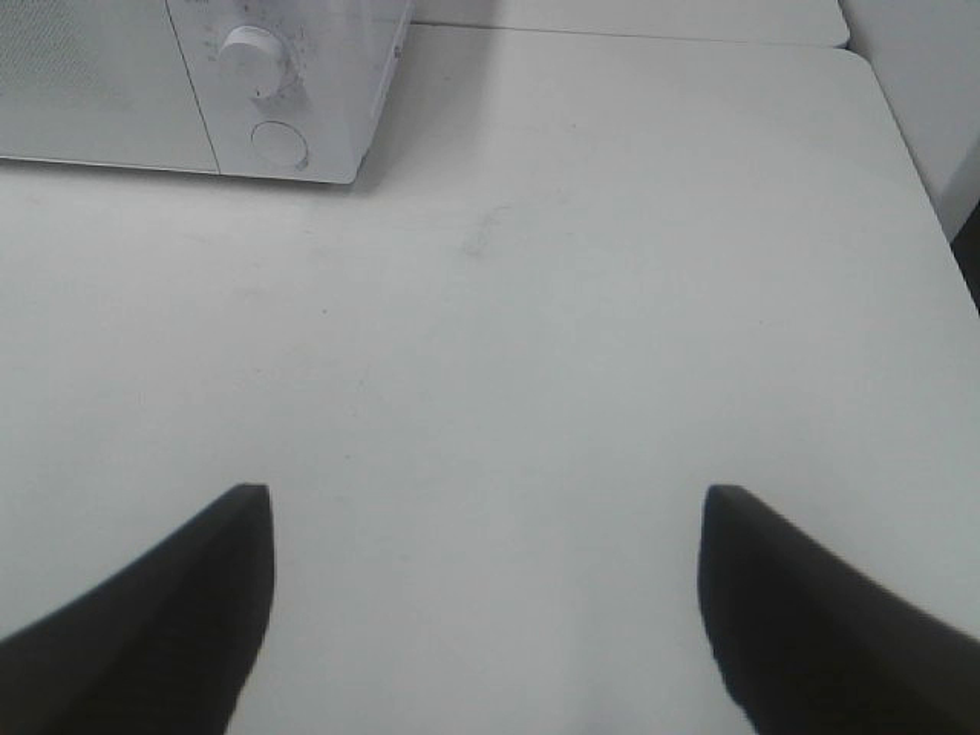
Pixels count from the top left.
### Which side of the image, right or left, is farther from the round button at (277, 141)?
right

### In the camera image, which side of the round button at (277, 141), right or left, is the one nearer the gripper?
right

### Mirror this picture across its vertical midline: is the round knob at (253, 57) now right or left of centre?
right

